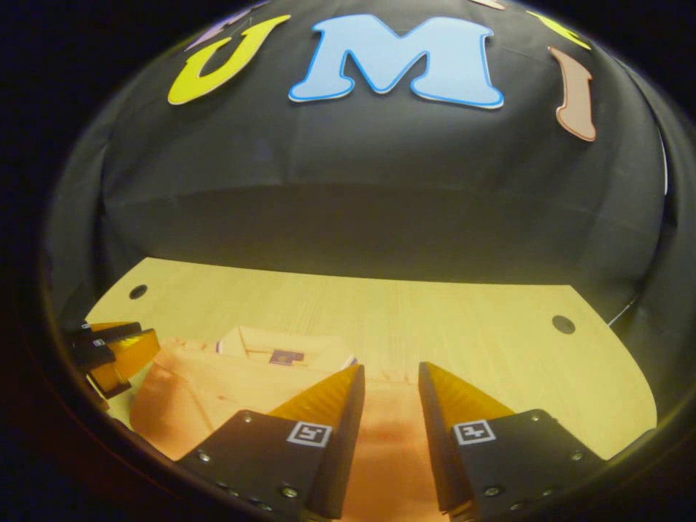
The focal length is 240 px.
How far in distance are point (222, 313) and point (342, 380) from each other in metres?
0.27

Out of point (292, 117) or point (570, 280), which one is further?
point (570, 280)

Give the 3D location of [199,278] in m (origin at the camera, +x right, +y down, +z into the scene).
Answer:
(-0.297, 0.035, 0.387)

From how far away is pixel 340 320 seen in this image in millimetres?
305

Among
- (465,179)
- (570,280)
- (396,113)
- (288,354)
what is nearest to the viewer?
(288,354)

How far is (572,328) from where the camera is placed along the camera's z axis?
233mm

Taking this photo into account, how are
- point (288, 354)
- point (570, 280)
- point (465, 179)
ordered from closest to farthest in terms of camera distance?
point (288, 354) → point (465, 179) → point (570, 280)

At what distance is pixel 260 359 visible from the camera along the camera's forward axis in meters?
0.23

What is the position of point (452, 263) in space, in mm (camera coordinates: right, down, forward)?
(181, 4, 372)

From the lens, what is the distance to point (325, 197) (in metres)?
0.34

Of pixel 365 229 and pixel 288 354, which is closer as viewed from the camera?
pixel 288 354

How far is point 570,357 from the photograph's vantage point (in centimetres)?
18.4

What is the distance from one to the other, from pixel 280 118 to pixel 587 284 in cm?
76.6

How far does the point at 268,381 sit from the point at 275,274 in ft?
0.78

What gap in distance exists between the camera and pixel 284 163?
12.79 inches

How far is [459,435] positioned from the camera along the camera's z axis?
0.171 feet

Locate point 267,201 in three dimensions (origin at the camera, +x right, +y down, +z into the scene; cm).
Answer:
(-13.7, -10.9, 35.7)

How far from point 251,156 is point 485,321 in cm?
47.3

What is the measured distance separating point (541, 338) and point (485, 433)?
12.00 inches

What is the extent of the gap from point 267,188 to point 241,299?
0.20 meters

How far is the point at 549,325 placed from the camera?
0.25 meters

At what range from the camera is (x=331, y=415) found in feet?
0.27

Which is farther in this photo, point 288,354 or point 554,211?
point 554,211
